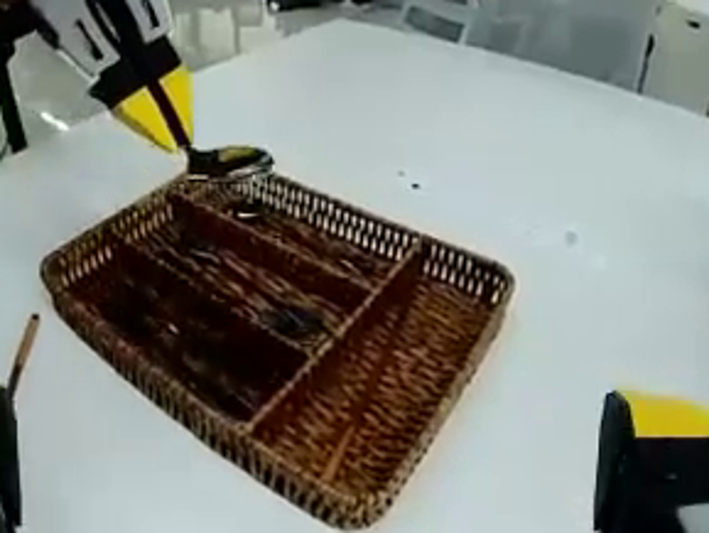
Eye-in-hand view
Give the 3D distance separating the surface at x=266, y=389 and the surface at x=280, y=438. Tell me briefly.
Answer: They're about 45 millimeters apart.
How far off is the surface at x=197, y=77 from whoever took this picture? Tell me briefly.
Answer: That's 870 millimeters.
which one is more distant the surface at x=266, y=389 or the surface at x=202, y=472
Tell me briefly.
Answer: The surface at x=266, y=389 is the farther one.
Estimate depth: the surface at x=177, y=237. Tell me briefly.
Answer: About 516 millimeters from the camera.
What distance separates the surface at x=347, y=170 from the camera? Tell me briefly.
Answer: Depth: 682 millimeters.
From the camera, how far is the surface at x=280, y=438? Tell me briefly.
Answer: Somewhere near 361 millimeters.
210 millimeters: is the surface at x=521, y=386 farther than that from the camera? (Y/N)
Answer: Y
